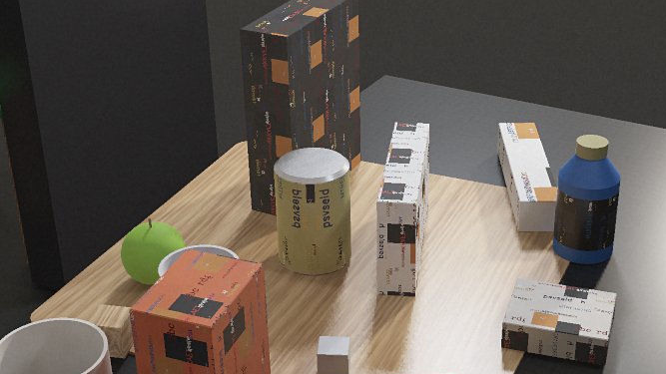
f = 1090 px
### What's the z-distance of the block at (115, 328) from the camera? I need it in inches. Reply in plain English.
Depth: 37.5 inches.

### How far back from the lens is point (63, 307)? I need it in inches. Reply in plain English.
About 41.0 inches from the camera.

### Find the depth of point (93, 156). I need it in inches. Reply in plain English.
The camera is 106.0 inches from point (93, 156).

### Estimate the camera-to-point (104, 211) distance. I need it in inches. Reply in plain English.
Somewhere near 109.4 inches.

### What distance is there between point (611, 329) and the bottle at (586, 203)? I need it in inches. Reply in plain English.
About 5.3 inches, straight-line.

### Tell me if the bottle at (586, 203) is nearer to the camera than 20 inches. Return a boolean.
false

